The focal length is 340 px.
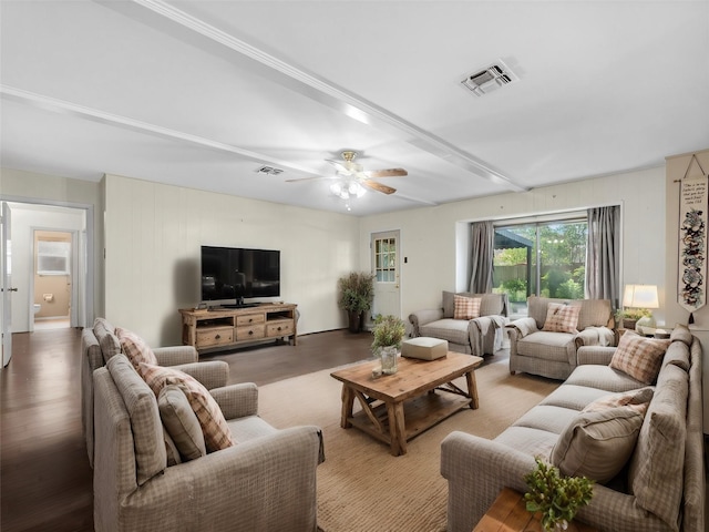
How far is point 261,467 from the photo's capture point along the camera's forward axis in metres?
1.39

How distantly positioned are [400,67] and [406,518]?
2540 millimetres

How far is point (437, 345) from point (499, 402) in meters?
0.81

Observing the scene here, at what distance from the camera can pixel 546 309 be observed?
4574 millimetres

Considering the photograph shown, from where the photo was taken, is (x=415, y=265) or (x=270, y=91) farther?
(x=415, y=265)

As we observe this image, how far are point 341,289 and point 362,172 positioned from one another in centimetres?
385

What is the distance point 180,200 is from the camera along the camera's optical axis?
499 centimetres

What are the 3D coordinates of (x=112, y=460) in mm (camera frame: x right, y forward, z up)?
(-855, 1188, -686)

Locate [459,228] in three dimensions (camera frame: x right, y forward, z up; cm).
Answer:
(186, 598, 66)

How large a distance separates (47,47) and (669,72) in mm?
3685

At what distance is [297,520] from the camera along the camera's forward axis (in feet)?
4.93

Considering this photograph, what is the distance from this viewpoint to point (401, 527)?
1.71 meters

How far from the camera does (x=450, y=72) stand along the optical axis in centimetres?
208

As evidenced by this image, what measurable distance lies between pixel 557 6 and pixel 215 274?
485 cm

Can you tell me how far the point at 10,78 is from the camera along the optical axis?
216 cm

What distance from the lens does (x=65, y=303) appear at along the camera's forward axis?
8492mm

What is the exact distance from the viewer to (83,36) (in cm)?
180

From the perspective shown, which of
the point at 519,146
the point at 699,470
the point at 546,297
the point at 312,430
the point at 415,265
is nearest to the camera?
the point at 699,470

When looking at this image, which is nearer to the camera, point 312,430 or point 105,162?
point 312,430

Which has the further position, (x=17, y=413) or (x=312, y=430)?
(x=17, y=413)

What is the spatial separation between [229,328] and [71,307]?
17.0 feet

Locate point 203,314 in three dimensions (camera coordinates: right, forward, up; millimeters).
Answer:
(-2114, 4707, -674)

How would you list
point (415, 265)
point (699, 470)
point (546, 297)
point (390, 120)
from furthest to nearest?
point (415, 265) > point (546, 297) > point (390, 120) > point (699, 470)
